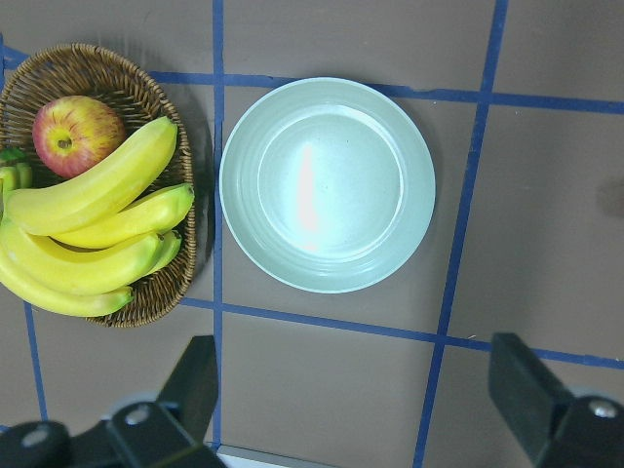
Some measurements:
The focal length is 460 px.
**Question:** Can you tell whether the pale mint plate is broader than 8.9 cm? Format: JSON
**Answer:** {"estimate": true}

**Question:** In this picture, how far from the camera is the pale mint plate? Report lengths in centimetres. A rough figure will do. Format: JSON
**Answer:** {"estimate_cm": 42}

